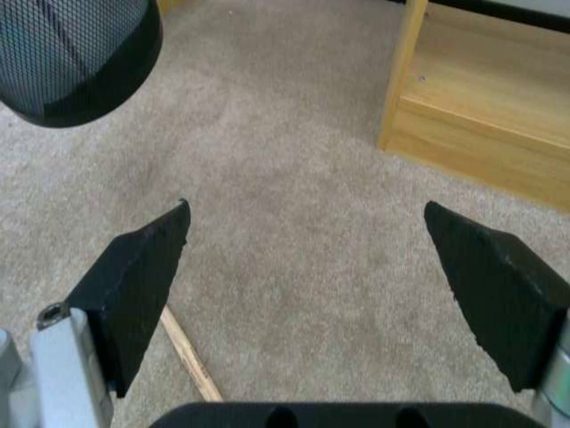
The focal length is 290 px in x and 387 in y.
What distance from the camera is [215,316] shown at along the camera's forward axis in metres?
0.384

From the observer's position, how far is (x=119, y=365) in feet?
0.248

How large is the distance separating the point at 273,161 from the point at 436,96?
1.004ft

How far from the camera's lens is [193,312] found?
38.4cm

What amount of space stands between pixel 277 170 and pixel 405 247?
0.243 metres

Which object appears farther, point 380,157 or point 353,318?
point 380,157

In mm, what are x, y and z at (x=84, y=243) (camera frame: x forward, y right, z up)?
(431, -302, -33)

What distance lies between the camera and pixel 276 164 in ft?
1.790

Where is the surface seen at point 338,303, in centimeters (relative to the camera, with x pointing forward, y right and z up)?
(39.9, 7.6, -9.3)

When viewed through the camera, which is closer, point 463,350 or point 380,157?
point 463,350

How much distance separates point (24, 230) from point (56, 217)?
4.2 centimetres

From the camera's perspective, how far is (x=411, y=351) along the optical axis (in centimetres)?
36.8

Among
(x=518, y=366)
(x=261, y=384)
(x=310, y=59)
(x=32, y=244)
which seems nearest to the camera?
(x=518, y=366)

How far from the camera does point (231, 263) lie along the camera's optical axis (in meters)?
0.429

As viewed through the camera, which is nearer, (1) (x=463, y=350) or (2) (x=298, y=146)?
(1) (x=463, y=350)

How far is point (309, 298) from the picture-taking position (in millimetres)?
402

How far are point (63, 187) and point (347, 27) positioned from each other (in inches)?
30.95

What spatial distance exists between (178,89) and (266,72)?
20.9cm

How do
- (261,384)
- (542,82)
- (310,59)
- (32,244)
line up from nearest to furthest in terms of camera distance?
(261,384), (32,244), (542,82), (310,59)

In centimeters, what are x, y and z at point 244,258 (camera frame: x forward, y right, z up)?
(43.4, -6.0, -5.1)

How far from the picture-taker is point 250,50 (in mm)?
756

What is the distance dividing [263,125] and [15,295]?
443mm

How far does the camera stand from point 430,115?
19.77 inches
